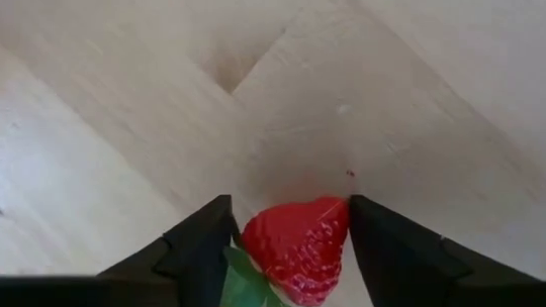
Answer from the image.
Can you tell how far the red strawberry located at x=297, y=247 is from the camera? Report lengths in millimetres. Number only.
90

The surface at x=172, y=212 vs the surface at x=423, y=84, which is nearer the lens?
surface at x=423, y=84

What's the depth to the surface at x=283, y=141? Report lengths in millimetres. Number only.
108

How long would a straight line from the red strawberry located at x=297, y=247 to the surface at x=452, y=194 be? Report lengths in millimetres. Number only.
52

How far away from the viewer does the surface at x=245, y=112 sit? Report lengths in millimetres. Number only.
108

